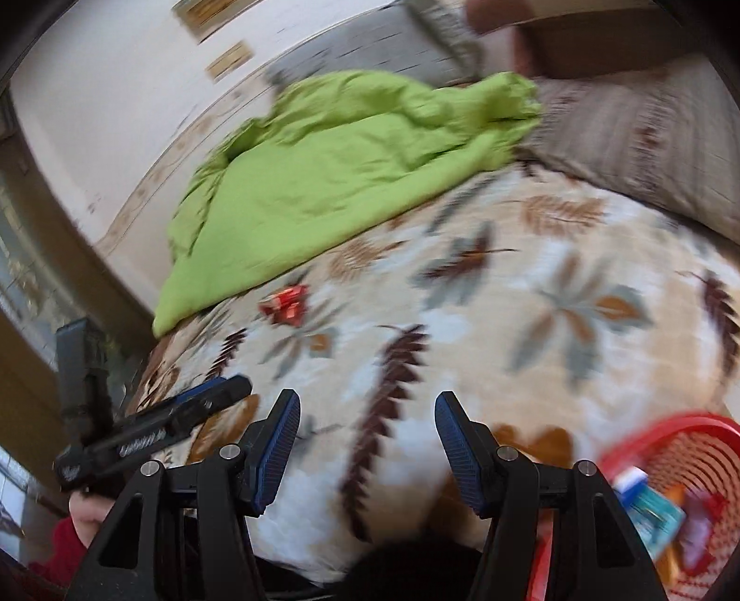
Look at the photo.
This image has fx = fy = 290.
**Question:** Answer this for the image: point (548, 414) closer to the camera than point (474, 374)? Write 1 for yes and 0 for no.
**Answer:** 1

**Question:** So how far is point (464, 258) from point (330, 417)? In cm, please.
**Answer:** 26.8 cm

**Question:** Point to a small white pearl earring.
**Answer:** not in the image

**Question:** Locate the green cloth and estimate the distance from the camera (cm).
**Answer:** (333, 175), 66.2 cm

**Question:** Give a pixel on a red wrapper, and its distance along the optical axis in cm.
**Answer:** (286, 303), 46.9 cm

